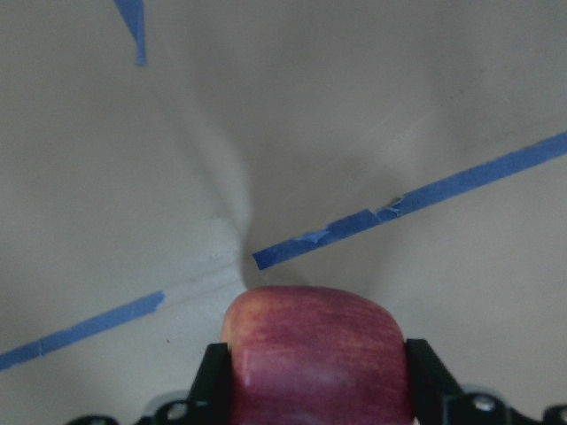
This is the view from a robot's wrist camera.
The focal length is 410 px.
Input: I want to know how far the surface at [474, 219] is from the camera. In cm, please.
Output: 18.8
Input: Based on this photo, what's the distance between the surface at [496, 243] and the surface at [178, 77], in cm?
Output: 16.0
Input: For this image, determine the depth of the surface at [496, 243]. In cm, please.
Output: 19.3
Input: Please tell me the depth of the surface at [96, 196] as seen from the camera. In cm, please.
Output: 18.8
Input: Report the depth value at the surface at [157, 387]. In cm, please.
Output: 23.6
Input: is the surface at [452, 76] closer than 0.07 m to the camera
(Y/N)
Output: N
